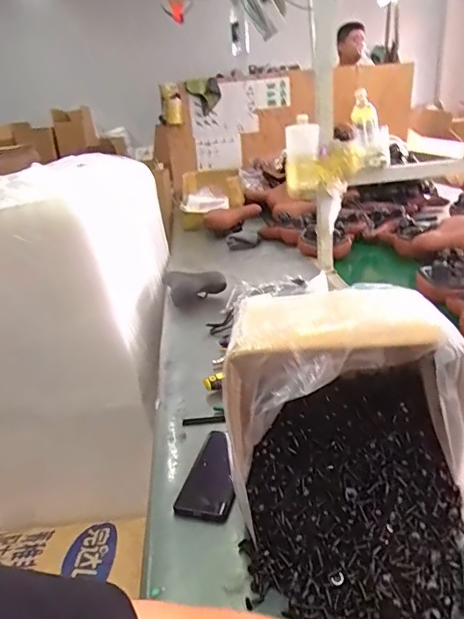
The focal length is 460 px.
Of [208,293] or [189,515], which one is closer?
[189,515]

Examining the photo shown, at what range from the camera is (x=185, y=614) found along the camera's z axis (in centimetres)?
32.6

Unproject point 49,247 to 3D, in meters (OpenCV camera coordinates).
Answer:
(-0.445, -0.151, 1.115)

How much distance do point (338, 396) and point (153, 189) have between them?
1463mm

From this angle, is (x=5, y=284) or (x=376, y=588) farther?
(x=5, y=284)

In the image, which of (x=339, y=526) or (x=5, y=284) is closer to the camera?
(x=339, y=526)

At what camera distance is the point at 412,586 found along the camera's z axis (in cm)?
47.9

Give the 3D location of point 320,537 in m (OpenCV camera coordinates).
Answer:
(0.103, 0.265, 0.533)

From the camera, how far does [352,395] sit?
62.6 centimetres

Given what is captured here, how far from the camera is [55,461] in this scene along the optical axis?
122.2 cm

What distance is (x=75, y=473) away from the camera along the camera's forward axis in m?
1.252

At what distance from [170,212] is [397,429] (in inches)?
94.29

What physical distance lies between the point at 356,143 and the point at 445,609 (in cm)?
114.4

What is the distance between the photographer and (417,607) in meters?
0.466

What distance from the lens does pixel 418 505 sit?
53.6cm

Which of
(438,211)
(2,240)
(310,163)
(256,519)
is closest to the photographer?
(256,519)

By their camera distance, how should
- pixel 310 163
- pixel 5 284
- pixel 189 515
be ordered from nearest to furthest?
pixel 189 515
pixel 5 284
pixel 310 163

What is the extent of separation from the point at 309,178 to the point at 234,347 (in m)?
0.943

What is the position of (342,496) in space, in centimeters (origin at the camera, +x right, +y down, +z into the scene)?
(13.1, 22.3, 54.6)

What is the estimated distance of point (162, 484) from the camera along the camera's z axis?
2.142 feet

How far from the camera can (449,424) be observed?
49.8 centimetres

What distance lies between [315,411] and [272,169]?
2.279m

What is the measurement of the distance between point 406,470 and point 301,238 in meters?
1.237
